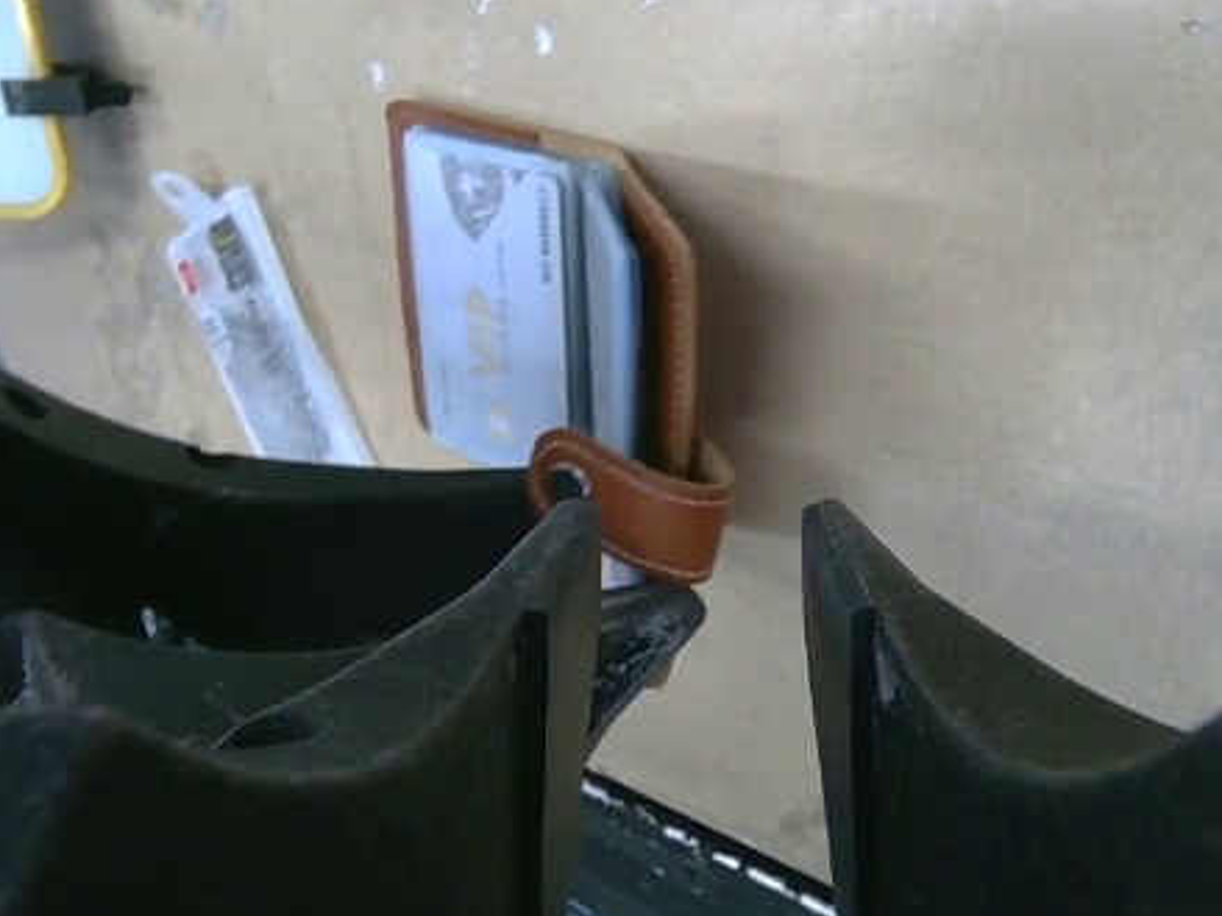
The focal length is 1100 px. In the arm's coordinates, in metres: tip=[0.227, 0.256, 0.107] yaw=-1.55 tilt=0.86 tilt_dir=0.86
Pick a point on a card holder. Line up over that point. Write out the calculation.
Card holder: pixel (663, 505)
Going straight down, the gripper lands at: (1014, 356)
Gap right in the picture ~ -0.036 m
Gap up in the picture ~ -0.021 m
Picture right, in the arm's axes = (cos(yaw), sin(yaw)) = (cos(-1.55), sin(-1.55)) = (0.021, -1.000)
Picture up, in the arm's axes = (-sin(yaw), cos(yaw)) = (1.000, 0.021)
Move = gap right * picture right + gap up * picture up = -0.036 * (0.021, -1.000) + (-0.021) * (1.000, 0.021) = (-0.022, 0.036) m
New position = tip + move = (0.227, 0.256) + (-0.022, 0.036) = (0.205, 0.292) m
Length of the move = sqrt((-0.022)**2 + 0.036**2) = 0.042 m
Lined up before moving (within 0.02 m)? 0.042 >= 0.02, so no
